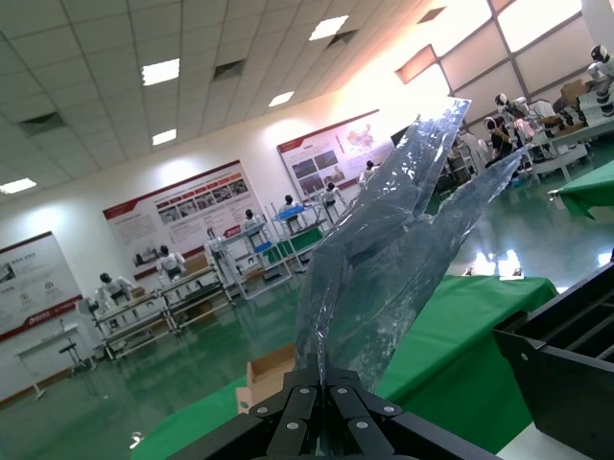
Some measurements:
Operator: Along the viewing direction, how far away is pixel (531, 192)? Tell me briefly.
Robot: Pixel (531, 192) has a depth from the camera of 542.5 centimeters.
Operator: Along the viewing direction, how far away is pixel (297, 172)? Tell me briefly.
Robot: Pixel (297, 172) has a depth from the camera of 815.3 centimeters.
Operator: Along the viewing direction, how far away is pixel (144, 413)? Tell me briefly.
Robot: Pixel (144, 413) has a depth from the camera of 369.4 centimeters.
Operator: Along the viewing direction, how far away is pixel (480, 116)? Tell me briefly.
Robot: Pixel (480, 116) has a depth from the camera of 797.6 centimeters.
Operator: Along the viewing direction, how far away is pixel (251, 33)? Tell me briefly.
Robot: Pixel (251, 33) has a depth from the camera of 490.1 centimeters.
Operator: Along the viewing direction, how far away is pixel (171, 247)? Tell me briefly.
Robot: Pixel (171, 247) has a depth from the camera of 733.4 centimeters.
